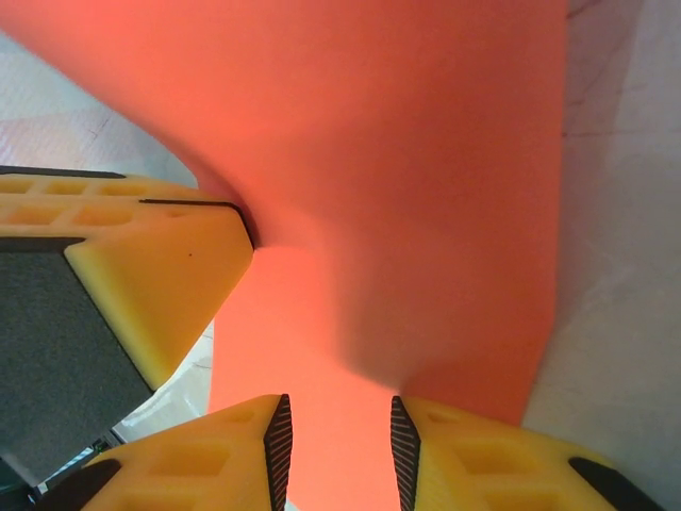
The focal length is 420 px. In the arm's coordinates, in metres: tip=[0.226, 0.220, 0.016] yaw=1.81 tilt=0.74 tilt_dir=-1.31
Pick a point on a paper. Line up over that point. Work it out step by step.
Paper: at (404, 160)
Going straight down, the gripper lands at: (368, 392)
Gap right in the picture ~ 0.007 m
Gap up in the picture ~ 0.056 m
Picture right, in the arm's axes = (cos(yaw), sin(yaw)) = (cos(1.81), sin(1.81)) = (-0.237, 0.972)
Picture up, in the arm's axes = (-sin(yaw), cos(yaw)) = (-0.972, -0.237)
Move = gap right * picture right + gap up * picture up = 0.007 * (-0.237, 0.972) + 0.056 * (-0.972, -0.237) = (-0.056, -0.006) m
Goal = tip + move = (0.226, 0.220) + (-0.056, -0.006) = (0.170, 0.214) m
Distance to move = sqrt((-0.056)**2 + (-0.006)**2) = 0.056 m
Lined up already (within 0.02 m)? 0.056 >= 0.02, so no
